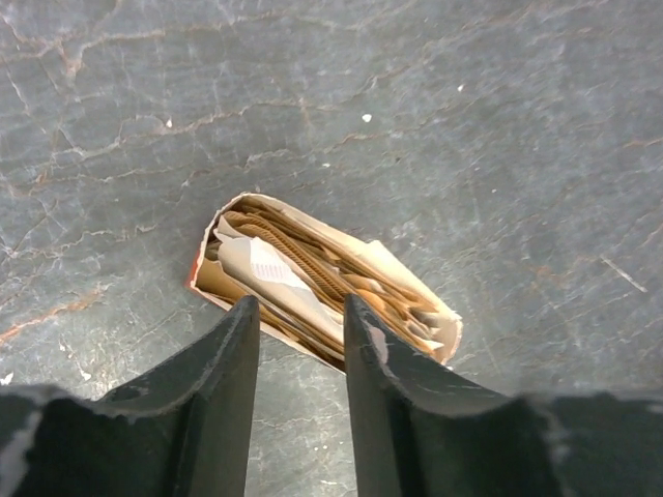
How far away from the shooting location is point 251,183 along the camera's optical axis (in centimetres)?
33.9

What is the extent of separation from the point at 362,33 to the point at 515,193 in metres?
0.199

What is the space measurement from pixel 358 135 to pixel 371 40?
8.3 centimetres

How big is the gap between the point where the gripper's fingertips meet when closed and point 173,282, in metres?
0.197

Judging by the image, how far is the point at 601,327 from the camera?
0.451 metres

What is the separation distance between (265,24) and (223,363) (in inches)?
12.96

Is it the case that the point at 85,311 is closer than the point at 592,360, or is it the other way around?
the point at 85,311

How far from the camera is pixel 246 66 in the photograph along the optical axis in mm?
341

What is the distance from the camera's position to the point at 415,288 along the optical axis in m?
0.235

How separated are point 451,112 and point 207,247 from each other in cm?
28.2

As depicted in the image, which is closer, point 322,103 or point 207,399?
point 207,399

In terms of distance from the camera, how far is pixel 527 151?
1.410ft

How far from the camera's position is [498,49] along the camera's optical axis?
423 millimetres

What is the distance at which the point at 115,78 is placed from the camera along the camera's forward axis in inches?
12.16

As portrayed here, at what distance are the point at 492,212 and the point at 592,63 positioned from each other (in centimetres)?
19.9

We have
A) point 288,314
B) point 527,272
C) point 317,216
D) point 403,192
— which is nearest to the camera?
point 288,314

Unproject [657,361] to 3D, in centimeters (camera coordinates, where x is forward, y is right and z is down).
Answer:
(47.5, 33.3, 11.6)

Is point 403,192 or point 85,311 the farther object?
point 403,192

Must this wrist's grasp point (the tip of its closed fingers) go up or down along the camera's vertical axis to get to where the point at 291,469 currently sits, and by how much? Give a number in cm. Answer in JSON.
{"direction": "down", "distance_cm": 15.0}

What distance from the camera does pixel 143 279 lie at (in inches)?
12.20

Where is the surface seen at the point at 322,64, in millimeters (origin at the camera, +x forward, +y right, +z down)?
(363, -8, -149)

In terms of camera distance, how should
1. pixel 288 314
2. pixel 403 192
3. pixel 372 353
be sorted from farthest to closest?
pixel 403 192 > pixel 288 314 > pixel 372 353

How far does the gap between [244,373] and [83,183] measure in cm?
24.8

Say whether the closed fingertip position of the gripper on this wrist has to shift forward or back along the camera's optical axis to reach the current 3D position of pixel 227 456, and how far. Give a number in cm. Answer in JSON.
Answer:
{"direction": "back", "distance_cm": 5.8}

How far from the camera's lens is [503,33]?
0.426 m

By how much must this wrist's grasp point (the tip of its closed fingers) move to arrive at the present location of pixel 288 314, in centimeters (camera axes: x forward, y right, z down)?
(7.0, -1.1, 1.3)

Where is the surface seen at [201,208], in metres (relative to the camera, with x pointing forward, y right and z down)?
(0.326, -0.096, -0.029)
